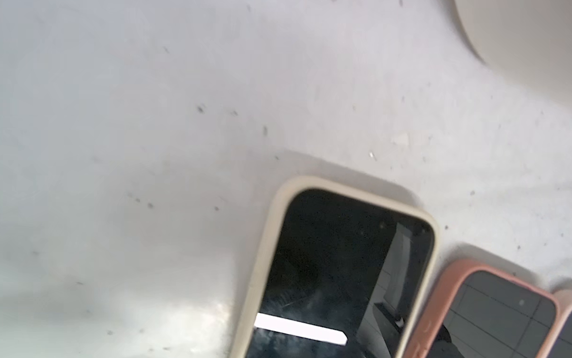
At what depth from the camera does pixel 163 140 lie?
0.106 meters

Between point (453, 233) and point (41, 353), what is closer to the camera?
point (41, 353)

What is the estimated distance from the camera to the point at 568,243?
0.179 m

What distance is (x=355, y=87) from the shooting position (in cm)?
12.5

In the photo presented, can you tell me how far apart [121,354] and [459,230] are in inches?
6.01

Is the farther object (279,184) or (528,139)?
(528,139)

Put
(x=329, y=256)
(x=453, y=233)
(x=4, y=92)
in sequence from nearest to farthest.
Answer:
(x=4, y=92) < (x=329, y=256) < (x=453, y=233)

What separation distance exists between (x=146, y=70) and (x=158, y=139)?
0.066 feet

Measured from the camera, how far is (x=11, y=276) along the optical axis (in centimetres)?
9.6

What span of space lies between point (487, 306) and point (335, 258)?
0.084m

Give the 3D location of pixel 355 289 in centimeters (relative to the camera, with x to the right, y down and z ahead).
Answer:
(2.8, 4.3, 13.0)

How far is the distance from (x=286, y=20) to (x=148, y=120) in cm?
5.6

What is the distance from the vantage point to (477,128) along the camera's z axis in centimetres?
14.5

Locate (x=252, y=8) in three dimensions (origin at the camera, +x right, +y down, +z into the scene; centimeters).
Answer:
(-1.1, -5.1, 11.0)

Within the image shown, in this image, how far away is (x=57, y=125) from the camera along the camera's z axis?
0.095m

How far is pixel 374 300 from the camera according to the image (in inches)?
5.27

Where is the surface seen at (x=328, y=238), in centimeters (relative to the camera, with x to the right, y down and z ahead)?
(1.6, 2.2, 12.3)

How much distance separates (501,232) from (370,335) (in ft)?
0.263

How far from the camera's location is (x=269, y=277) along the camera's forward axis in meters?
0.119

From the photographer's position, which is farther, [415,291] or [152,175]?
[415,291]

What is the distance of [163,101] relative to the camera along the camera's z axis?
0.343 ft

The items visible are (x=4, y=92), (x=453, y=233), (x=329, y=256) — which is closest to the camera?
(x=4, y=92)

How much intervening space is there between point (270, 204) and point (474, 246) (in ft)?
0.337
